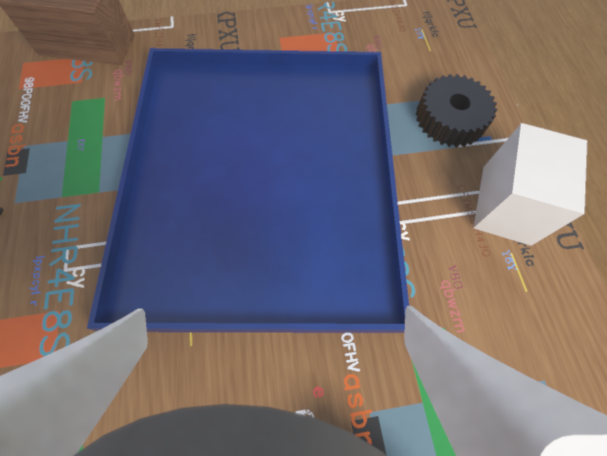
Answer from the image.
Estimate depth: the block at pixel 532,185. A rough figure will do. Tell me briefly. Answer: It's 209 millimeters away.
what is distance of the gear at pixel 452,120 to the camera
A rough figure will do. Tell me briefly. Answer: About 266 millimeters.
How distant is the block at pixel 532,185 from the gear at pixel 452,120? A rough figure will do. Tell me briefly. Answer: Roughly 81 millimeters.
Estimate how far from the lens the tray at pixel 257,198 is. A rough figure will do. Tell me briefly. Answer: Looks like 255 millimeters.
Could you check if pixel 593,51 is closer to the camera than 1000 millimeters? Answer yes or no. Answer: No.
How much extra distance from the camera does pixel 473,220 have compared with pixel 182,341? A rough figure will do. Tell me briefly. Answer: 35 millimeters more distance.
